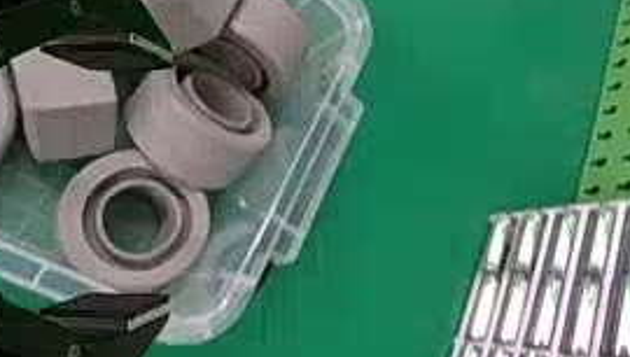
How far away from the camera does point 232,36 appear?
0.39 m

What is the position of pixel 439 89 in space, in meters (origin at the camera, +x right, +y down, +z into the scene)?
(0.156, -0.111, 0.613)

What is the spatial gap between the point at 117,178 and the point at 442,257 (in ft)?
1.18

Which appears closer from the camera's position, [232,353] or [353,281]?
[232,353]

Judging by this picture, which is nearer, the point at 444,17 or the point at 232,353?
the point at 232,353

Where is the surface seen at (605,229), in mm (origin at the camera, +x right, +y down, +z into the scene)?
(285, 51, 460)

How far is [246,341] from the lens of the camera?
456mm

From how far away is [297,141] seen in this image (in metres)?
0.36

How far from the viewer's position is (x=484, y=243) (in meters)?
0.61

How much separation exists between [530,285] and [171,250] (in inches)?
14.05

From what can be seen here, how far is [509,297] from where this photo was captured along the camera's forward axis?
20.52 inches

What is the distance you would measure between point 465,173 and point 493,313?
17.5 centimetres

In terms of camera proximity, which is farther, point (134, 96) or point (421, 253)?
point (421, 253)

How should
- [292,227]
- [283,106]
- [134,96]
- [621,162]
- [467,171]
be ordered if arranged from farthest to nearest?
[621,162] → [467,171] → [283,106] → [134,96] → [292,227]

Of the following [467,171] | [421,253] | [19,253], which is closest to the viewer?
[19,253]

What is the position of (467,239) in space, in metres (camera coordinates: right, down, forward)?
(0.187, 0.074, 0.596)

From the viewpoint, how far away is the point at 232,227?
1.233ft

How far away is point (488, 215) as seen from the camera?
2.030ft

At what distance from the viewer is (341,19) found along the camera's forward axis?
39.4 centimetres

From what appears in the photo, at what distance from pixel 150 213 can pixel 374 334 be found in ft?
0.82

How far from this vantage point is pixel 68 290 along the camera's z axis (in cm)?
27.5

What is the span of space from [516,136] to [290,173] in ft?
1.44

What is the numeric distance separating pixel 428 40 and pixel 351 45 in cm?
26.4
